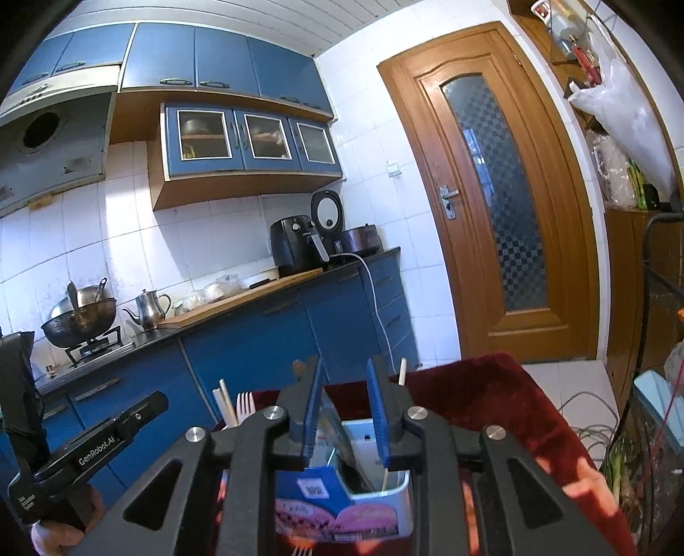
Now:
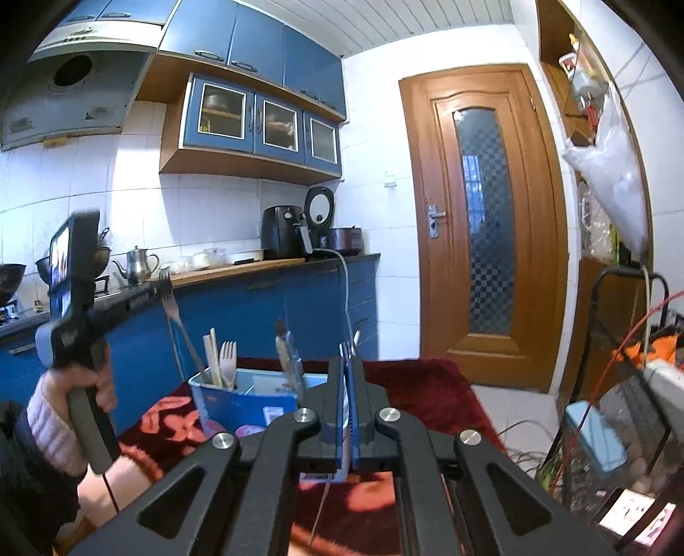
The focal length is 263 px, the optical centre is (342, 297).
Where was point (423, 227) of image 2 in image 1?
[438, 210]
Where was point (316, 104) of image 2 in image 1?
[299, 107]
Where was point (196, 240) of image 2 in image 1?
[205, 271]
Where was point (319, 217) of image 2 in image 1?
[329, 222]
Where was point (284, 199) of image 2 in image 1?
[289, 210]
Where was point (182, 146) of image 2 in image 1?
[168, 178]
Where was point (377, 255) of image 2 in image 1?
[397, 250]
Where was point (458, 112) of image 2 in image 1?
[445, 85]
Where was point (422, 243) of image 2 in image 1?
[441, 228]
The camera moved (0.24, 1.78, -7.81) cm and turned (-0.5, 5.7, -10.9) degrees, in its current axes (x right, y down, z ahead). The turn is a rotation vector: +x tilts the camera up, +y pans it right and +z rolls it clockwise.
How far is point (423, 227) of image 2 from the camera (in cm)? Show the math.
In image 1: (438, 210)
Lens distortion: too large to triangulate
Depth by eye ≈ 139.0 cm
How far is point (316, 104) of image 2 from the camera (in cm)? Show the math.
In image 1: (299, 107)
Lens distortion: too large to triangulate
Depth by eye ≈ 124.1 cm
